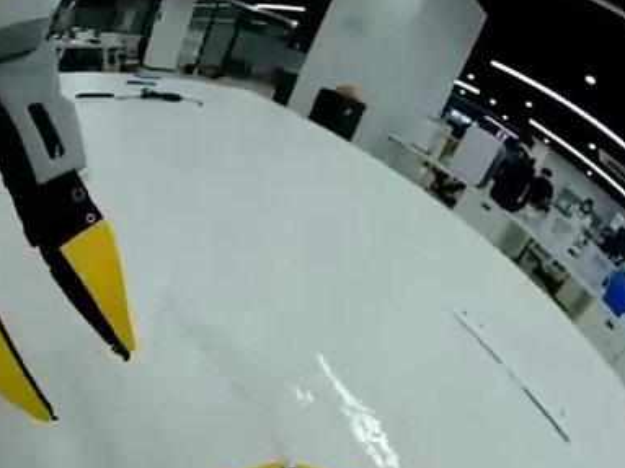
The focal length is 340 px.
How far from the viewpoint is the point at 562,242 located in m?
1.977

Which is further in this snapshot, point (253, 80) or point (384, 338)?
point (253, 80)

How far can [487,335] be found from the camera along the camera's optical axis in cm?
49.3

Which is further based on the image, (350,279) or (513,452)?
(350,279)

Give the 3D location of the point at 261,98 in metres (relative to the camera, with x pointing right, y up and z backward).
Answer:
(-0.244, 0.708, -1.674)

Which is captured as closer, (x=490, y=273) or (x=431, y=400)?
(x=431, y=400)

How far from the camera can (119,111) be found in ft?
2.473

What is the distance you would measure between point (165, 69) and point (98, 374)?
645.5 cm

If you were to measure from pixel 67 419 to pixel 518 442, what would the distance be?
0.460 meters

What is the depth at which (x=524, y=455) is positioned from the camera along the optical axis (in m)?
0.290

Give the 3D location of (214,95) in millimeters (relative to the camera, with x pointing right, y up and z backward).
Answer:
(-389, 594, -1320)

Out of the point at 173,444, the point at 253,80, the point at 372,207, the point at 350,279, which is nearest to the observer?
the point at 173,444

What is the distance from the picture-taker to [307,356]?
0.306m

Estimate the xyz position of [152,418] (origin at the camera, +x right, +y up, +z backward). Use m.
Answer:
(-0.109, -0.122, -0.191)

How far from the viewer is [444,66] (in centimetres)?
276.0

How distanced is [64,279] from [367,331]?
1.062 feet

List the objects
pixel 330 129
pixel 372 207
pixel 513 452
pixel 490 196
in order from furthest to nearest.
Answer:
1. pixel 330 129
2. pixel 490 196
3. pixel 372 207
4. pixel 513 452

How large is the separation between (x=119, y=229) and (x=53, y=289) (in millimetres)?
125

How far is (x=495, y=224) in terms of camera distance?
2.210 m

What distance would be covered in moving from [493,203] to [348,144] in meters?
1.399

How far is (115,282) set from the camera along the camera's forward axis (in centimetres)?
12.3

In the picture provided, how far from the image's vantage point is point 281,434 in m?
0.222

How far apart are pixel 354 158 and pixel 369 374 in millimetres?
940
